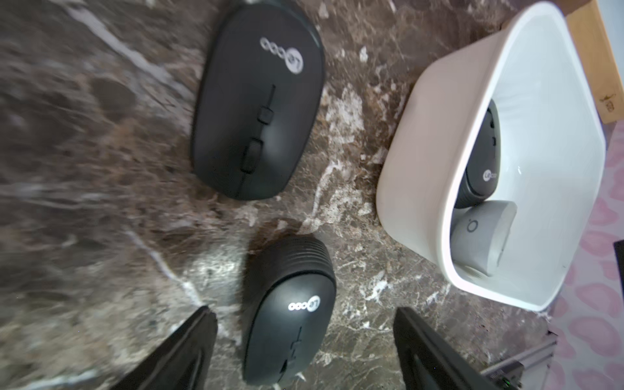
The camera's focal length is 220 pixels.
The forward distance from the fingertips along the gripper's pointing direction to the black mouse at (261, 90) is 0.044m.
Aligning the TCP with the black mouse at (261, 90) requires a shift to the left.
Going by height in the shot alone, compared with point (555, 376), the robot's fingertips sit higher.
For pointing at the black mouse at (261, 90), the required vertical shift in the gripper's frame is up.
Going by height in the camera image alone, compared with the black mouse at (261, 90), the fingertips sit lower.
